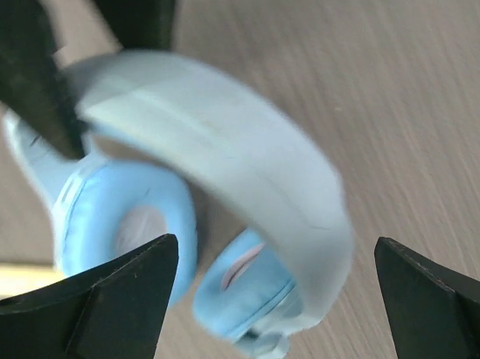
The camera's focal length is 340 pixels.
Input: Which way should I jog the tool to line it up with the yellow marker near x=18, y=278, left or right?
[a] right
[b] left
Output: [b] left
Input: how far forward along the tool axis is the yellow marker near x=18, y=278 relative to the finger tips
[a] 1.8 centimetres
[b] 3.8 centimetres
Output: [b] 3.8 centimetres
